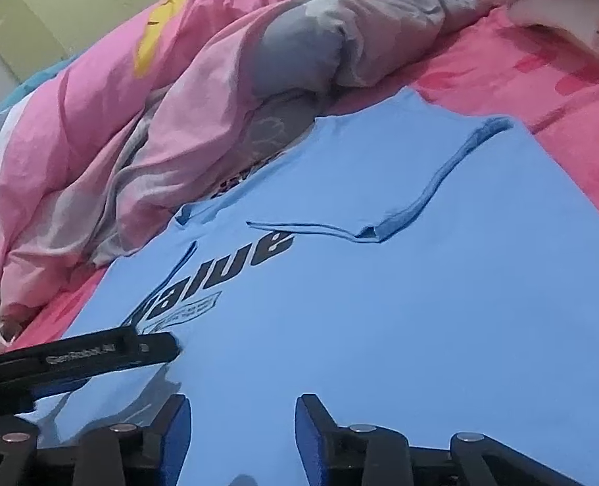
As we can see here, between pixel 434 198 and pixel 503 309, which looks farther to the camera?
pixel 434 198

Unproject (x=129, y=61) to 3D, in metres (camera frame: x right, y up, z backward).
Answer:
(-0.225, 0.254, -0.618)

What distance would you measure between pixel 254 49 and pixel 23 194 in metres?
0.382

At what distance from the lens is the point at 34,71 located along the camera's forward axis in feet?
7.333

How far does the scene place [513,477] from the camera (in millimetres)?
78

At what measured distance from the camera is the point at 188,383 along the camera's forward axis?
10.16 inches

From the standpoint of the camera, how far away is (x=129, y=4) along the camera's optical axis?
6.816ft

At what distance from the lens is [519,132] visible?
0.267 meters

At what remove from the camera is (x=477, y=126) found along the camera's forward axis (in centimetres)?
30.1

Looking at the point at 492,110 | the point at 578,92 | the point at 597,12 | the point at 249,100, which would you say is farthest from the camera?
the point at 249,100

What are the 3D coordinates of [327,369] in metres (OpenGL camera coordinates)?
(0.012, -0.054, -0.206)

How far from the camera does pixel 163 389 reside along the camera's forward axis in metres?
0.269

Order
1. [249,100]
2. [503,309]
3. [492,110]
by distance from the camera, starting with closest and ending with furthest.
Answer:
1. [503,309]
2. [492,110]
3. [249,100]

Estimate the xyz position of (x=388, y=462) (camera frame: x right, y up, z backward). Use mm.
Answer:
(17, -40, -84)

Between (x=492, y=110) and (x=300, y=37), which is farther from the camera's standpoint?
(x=300, y=37)

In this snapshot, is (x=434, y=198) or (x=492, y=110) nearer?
(x=434, y=198)

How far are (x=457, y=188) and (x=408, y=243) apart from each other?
0.047m

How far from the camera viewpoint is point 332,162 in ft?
1.400

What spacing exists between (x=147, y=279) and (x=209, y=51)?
0.294m

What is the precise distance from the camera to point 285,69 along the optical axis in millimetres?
552

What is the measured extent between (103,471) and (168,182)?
56.0 centimetres

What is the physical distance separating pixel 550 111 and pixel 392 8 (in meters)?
0.297

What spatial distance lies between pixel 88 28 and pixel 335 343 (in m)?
2.425
